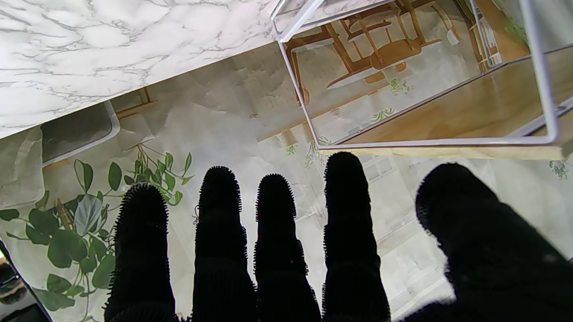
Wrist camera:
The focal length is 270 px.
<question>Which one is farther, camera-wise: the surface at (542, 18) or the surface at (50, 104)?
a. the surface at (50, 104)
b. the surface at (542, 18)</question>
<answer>b</answer>
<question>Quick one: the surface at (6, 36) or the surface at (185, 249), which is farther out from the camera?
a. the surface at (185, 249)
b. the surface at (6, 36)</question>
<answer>a</answer>
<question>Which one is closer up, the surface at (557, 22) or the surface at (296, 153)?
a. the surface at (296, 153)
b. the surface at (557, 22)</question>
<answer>a</answer>
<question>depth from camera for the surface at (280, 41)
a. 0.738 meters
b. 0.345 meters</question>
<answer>b</answer>
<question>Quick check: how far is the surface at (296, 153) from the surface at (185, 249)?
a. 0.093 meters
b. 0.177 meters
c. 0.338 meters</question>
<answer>c</answer>
